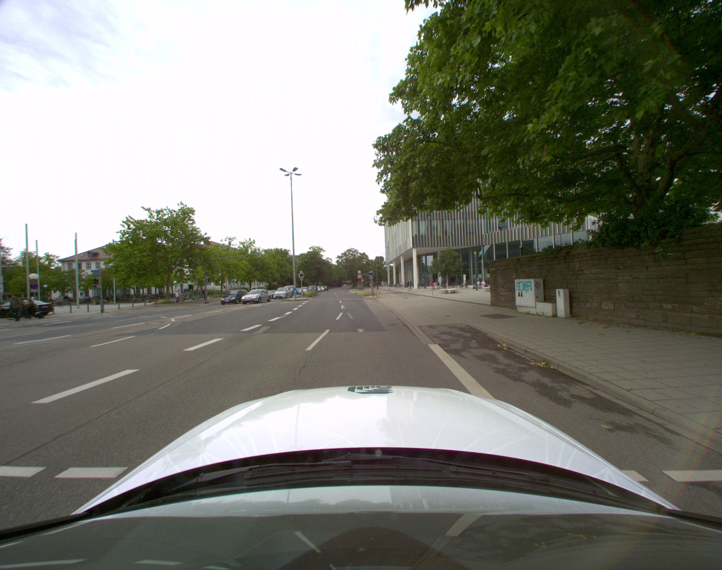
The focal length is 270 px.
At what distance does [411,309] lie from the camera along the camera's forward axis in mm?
15013

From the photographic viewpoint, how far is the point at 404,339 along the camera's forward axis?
7.19m

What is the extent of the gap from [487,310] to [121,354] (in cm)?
1260

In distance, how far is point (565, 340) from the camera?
611 cm

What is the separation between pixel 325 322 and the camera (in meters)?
11.2

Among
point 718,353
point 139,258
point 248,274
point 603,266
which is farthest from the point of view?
point 248,274

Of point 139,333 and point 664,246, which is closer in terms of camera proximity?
point 664,246

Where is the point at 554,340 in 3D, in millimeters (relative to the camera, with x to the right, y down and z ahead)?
(4307, 1295, 6182)

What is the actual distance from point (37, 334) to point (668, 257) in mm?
21111

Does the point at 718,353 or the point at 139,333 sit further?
the point at 139,333

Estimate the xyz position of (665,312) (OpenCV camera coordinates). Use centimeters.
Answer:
(717, 69, 647)

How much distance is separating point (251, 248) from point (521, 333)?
6148 centimetres

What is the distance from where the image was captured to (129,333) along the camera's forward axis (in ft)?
30.8

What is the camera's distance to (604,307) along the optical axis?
26.0 ft

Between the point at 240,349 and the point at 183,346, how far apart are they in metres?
1.70

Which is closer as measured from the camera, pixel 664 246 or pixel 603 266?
pixel 664 246

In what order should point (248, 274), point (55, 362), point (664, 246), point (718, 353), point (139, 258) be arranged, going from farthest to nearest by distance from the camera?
point (248, 274), point (139, 258), point (664, 246), point (55, 362), point (718, 353)

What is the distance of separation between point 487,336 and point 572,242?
4964 millimetres

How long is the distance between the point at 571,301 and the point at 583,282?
0.81 m

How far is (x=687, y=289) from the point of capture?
6.01 metres

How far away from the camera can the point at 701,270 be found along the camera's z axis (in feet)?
18.9

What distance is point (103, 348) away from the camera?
705 cm

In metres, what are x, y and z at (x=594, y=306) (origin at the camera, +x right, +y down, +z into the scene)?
(6.98, 0.69, 8.27)
